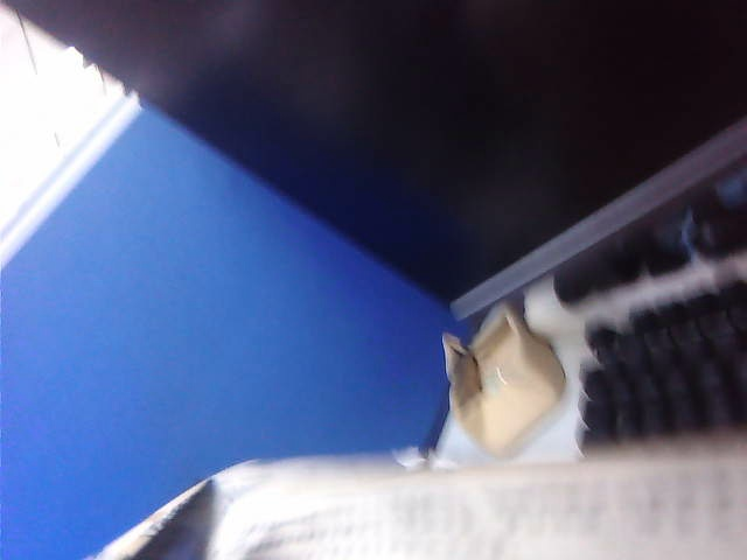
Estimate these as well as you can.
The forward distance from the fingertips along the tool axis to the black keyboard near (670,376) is 16.6 cm.
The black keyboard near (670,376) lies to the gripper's right.
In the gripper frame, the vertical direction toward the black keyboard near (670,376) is down.
